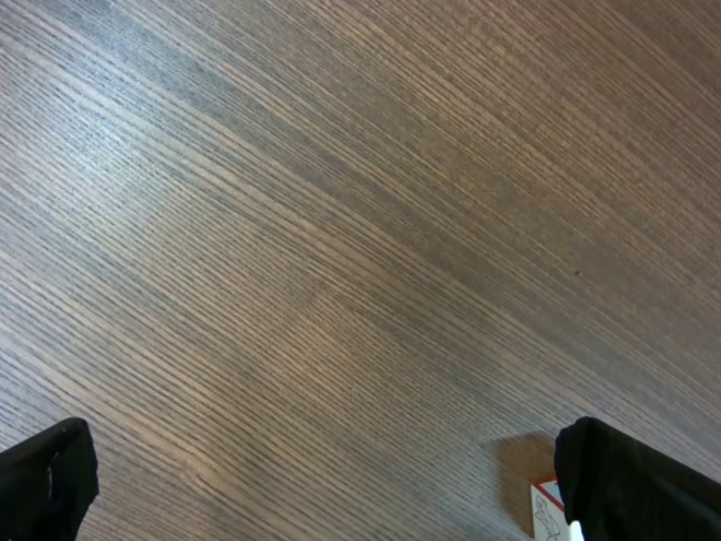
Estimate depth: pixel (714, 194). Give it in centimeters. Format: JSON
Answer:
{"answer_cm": 23.8}
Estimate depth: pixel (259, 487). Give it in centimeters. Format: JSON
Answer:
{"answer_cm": 20.5}
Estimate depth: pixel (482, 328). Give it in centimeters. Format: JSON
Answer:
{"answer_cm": 22.0}
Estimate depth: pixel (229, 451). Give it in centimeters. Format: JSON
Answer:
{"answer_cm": 20.1}
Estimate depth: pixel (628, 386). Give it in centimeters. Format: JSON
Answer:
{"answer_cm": 23.6}
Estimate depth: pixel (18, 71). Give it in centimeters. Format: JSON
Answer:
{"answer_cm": 17.6}
